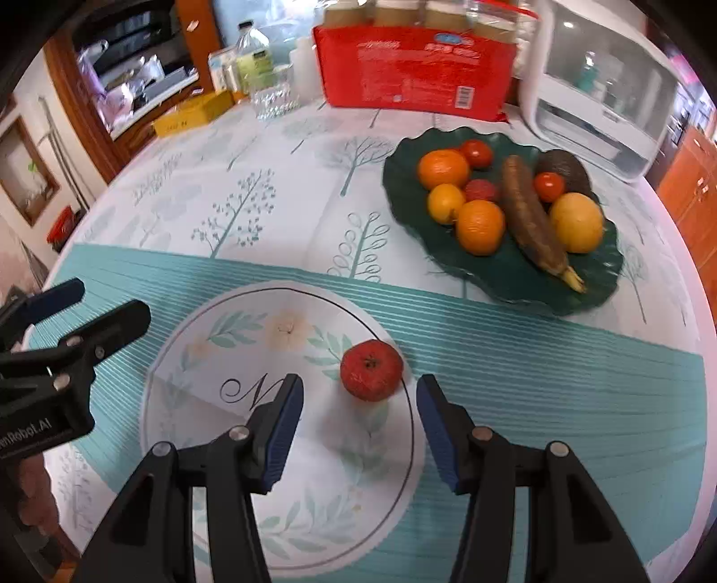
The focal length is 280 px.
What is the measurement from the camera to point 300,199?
0.782 ft

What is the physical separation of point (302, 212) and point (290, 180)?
57 mm

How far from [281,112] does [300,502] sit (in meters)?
0.50

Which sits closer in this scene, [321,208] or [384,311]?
[384,311]

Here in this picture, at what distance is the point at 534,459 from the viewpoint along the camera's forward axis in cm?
6.3

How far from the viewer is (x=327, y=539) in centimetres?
11.4

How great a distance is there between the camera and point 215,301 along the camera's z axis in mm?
191

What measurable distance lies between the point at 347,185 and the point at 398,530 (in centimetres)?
27.6

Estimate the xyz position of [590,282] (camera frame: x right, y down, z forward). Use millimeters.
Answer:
(185, -21, 161)

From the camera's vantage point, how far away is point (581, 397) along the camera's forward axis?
138mm

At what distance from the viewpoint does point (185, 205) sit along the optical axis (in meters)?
0.26

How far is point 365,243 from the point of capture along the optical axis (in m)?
0.21

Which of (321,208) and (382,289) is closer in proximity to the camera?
(382,289)

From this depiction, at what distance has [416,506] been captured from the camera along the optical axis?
121 mm

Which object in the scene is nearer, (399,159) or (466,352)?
(466,352)

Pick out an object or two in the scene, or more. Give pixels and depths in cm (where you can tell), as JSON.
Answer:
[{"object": "red fruit", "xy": [371, 369], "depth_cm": 13.4}, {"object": "round white placemat", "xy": [215, 430]}, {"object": "green plate", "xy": [515, 278], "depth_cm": 17.2}]

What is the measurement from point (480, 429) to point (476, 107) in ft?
1.43

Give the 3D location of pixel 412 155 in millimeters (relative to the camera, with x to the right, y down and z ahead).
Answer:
(51, -148, 232)
